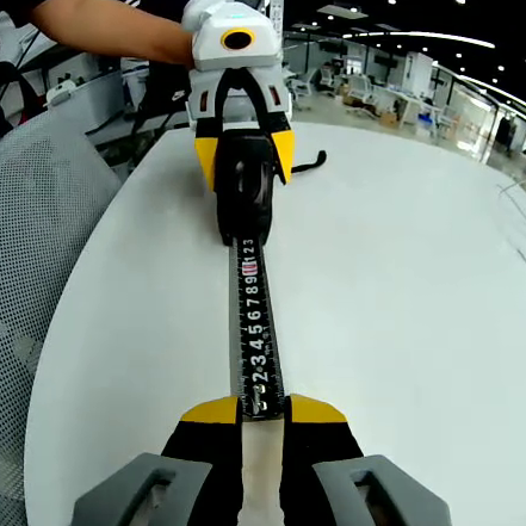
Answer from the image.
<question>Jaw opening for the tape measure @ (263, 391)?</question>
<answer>2.1 centimetres</answer>
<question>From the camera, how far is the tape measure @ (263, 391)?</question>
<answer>12.0 centimetres</answer>
